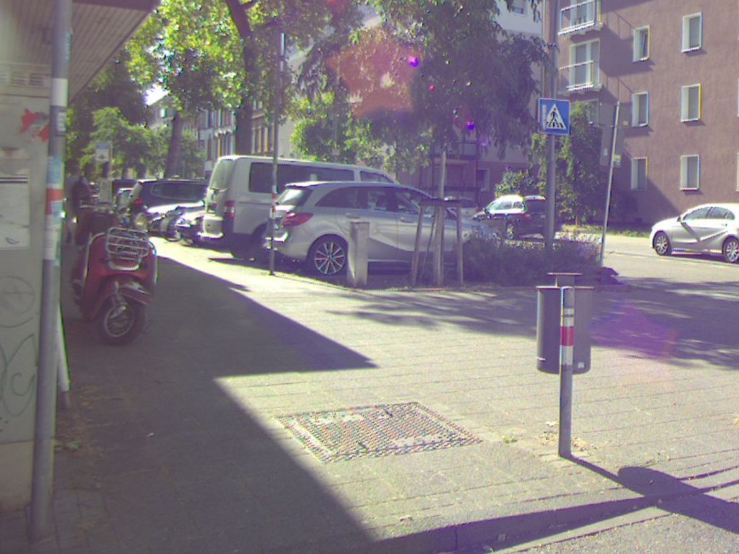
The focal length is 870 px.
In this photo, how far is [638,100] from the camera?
36995mm

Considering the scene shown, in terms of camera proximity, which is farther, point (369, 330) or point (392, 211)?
point (392, 211)

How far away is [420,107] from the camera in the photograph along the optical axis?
1232 cm

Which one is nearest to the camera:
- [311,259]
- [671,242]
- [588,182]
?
[311,259]

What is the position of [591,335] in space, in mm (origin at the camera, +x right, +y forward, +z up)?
(2124, 8218, -554)

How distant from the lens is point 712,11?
31901 millimetres

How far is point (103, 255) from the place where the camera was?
311 inches

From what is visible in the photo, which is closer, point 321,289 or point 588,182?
point 321,289

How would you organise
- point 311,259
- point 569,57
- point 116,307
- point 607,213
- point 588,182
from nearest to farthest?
point 116,307 → point 311,259 → point 588,182 → point 607,213 → point 569,57

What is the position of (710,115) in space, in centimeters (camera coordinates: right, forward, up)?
(1334, 3228, 602)

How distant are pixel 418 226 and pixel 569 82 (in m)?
28.0

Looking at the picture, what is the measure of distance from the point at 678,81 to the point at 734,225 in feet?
52.4

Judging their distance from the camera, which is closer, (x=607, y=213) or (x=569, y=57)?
(x=607, y=213)

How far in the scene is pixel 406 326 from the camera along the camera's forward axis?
8.57m

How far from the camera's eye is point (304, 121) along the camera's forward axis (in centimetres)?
4882

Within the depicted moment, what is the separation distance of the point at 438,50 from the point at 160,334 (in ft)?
21.8

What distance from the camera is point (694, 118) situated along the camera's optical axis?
33.3m

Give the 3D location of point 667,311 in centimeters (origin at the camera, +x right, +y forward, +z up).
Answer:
(347, 984, -41)

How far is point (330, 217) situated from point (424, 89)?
2.65 m

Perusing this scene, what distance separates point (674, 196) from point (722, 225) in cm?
1491

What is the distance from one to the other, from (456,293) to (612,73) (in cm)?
3019

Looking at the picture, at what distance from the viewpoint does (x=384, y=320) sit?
870cm

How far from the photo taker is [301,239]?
47.4ft
